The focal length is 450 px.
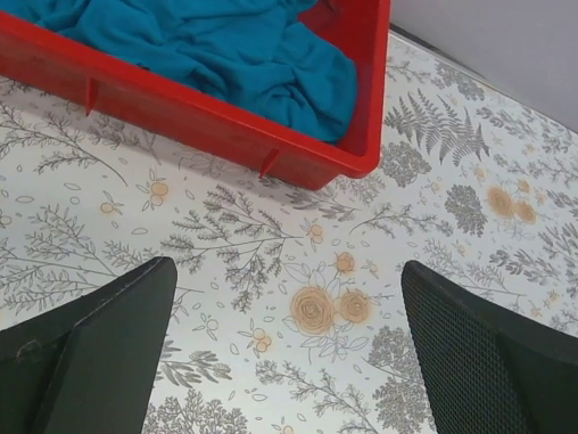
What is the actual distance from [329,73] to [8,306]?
328 millimetres

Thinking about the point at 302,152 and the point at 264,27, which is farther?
the point at 264,27

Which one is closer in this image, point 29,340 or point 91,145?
point 29,340

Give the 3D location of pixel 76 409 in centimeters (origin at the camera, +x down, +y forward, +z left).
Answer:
(3.6, 8.4, 4.0)

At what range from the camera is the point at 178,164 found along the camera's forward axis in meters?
0.366

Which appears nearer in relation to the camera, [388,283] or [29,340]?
[29,340]

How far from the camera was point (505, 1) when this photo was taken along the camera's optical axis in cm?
53.0

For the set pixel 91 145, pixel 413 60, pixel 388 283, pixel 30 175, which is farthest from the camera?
pixel 413 60

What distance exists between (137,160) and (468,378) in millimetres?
314

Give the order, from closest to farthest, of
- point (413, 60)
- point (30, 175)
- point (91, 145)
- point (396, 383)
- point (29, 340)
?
point (29, 340)
point (30, 175)
point (91, 145)
point (396, 383)
point (413, 60)

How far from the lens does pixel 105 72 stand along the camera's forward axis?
0.285 meters

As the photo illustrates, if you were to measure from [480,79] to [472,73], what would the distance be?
0.046 feet

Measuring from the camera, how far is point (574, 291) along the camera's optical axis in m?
0.513

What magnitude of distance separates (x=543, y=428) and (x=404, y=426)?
330mm

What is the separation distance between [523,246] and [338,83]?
11.25 inches

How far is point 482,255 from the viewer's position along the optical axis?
472 millimetres

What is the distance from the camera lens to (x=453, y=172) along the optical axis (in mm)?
503

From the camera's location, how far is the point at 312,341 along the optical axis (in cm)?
35.6

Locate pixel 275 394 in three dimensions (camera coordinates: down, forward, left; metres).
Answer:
(0.131, 0.328, 0.010)

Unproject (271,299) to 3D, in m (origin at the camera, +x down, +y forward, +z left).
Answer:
(0.065, 0.355, 0.014)

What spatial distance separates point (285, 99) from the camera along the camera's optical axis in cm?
39.7

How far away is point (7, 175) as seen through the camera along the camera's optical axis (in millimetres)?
309

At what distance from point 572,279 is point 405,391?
0.940ft
